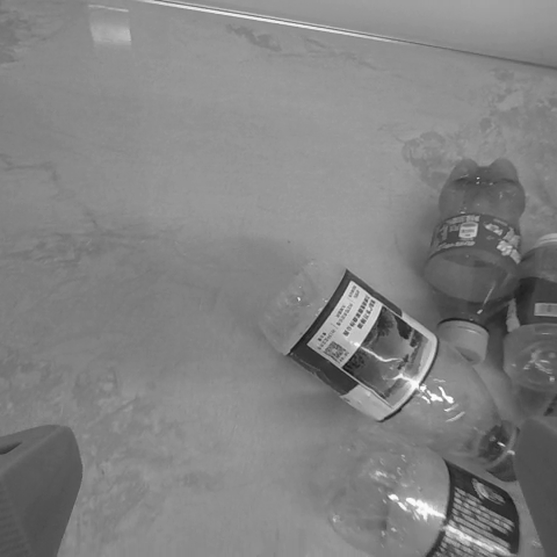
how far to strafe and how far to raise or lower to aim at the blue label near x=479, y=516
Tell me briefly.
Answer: Roughly 9.0 cm to the right and 12.6 cm down.
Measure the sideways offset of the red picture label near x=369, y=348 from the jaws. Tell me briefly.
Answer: Best guess: 4.0 cm to the right.
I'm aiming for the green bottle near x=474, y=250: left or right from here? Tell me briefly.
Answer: My answer: right.
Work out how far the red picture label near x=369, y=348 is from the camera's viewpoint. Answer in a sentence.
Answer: I'd say 23.6 cm.
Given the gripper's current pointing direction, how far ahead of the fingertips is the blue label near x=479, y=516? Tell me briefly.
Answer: Looks like 7.4 cm.
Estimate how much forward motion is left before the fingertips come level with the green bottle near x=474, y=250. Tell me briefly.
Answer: 20.3 cm more.
